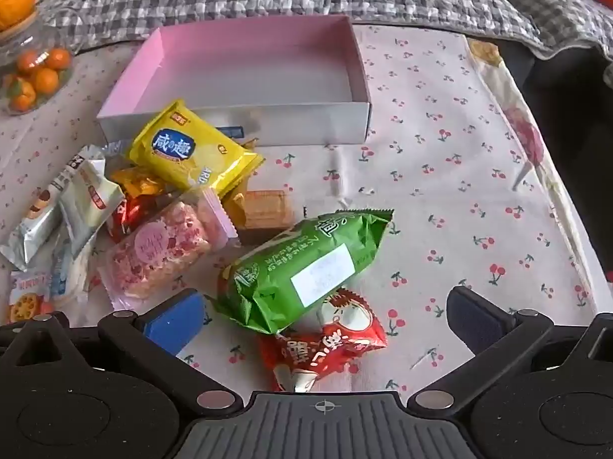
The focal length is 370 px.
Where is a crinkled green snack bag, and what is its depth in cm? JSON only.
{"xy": [288, 275], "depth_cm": 19.7}
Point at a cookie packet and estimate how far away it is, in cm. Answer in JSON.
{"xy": [176, 145], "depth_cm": 25.4}
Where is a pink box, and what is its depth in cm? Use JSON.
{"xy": [276, 80], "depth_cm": 40.0}
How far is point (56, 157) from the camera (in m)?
0.332
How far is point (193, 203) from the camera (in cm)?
23.4
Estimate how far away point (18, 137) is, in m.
0.359
